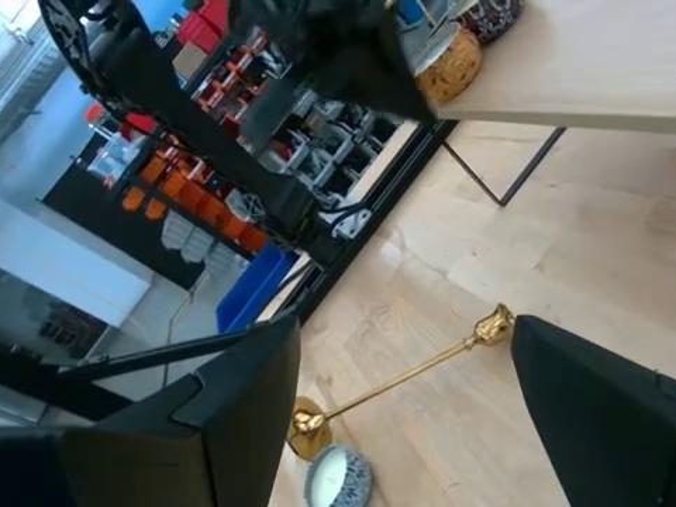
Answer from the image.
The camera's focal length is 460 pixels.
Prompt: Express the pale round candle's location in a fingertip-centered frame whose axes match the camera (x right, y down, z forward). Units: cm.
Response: (-3.0, 17.5, 28.2)

